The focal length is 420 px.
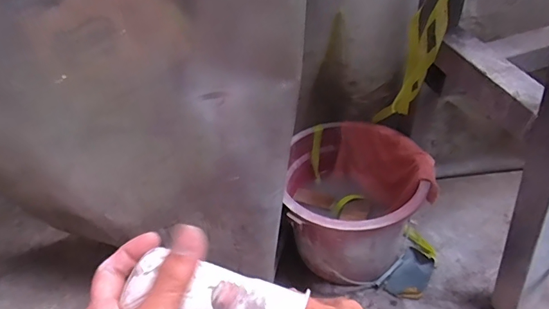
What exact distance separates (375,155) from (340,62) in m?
0.204

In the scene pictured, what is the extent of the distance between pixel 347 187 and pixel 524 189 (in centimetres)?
35.3

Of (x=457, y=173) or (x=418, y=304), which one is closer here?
(x=418, y=304)

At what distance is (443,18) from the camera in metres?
0.641

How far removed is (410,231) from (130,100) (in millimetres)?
635

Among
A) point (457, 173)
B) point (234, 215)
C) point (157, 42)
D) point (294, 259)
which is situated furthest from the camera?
point (457, 173)

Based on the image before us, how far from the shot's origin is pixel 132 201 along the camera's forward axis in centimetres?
63.3

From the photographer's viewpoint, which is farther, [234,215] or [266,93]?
[234,215]

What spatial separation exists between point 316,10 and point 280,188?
12.56 inches

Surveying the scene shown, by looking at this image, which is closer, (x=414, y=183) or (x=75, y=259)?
(x=414, y=183)

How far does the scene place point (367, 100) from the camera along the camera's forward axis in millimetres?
816

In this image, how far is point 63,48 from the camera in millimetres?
529

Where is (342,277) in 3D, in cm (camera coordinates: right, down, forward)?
(12.6, 22.5, 77.5)

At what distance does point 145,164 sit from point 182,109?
0.098 m

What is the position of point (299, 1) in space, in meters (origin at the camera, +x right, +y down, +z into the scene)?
(0.032, -0.191, 0.529)

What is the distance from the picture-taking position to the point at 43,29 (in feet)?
1.685

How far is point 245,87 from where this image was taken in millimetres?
577

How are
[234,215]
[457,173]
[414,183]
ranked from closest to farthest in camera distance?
[234,215]
[414,183]
[457,173]

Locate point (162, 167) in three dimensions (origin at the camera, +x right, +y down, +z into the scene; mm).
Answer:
(-163, 19, 617)

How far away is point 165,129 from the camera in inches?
23.49

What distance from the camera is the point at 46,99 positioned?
0.544 metres

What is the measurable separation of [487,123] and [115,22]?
0.741 metres

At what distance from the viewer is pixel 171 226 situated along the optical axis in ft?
2.192
